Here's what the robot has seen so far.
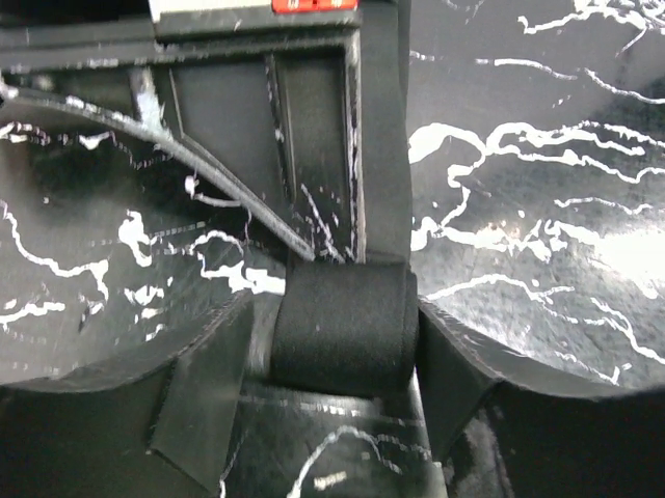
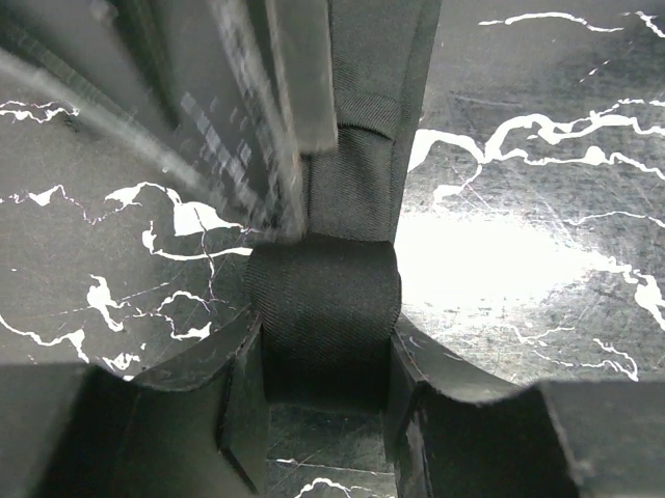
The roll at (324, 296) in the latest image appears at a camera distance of 113 mm.
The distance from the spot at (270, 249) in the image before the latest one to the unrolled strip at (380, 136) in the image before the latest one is 71 mm.
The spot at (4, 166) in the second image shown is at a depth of 162 mm.
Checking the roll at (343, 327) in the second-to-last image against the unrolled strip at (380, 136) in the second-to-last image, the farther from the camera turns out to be the unrolled strip.
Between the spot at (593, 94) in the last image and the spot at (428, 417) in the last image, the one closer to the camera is the spot at (428, 417) in the last image.
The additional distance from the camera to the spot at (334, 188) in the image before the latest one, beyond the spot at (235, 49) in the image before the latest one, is 26 mm.
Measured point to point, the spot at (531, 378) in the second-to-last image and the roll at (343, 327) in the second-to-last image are 62 mm apart.
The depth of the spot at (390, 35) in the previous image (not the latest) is 201 mm.
